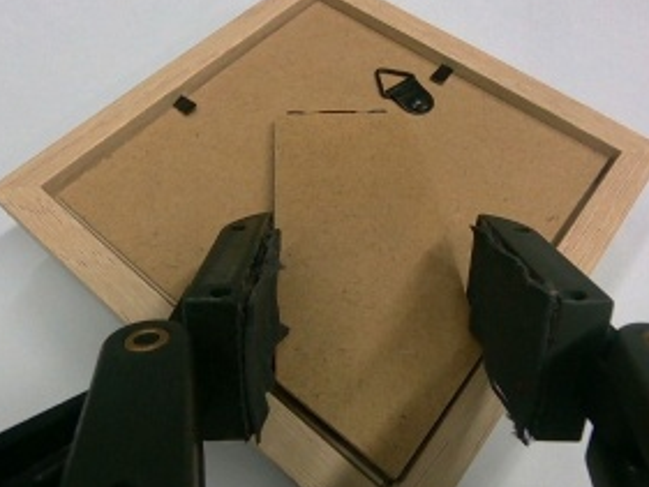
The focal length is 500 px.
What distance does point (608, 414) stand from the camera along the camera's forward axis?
67 mm

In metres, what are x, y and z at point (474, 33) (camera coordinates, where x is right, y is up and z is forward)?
(0.059, 0.082, 0.195)

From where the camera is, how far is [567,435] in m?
0.075

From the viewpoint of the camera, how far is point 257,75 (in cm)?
14.4

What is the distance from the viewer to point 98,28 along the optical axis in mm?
192

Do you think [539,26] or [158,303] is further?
[539,26]

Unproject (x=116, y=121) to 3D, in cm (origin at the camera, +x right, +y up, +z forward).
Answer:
(-5.2, 3.1, 12.6)

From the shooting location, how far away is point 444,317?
98mm

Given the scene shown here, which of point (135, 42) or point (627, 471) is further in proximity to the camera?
point (135, 42)

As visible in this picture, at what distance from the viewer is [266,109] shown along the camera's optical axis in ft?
0.443

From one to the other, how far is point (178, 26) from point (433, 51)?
0.345ft

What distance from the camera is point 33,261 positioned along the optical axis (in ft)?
0.471

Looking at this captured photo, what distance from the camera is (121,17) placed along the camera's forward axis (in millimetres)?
196

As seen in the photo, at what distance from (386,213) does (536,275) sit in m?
0.042

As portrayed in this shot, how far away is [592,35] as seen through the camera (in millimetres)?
195

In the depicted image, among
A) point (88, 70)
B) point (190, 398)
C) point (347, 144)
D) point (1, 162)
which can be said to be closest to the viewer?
point (190, 398)

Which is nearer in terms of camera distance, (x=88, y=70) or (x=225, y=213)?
(x=225, y=213)

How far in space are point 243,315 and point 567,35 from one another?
187 mm

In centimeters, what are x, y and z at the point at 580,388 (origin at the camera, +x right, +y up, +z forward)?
(3.7, -2.1, 7.2)

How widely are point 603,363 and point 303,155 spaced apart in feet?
0.258

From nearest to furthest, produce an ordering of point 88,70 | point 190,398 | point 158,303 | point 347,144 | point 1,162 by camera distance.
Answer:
1. point 190,398
2. point 158,303
3. point 347,144
4. point 1,162
5. point 88,70

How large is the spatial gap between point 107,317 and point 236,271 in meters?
0.075

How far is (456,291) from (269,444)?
0.151 feet
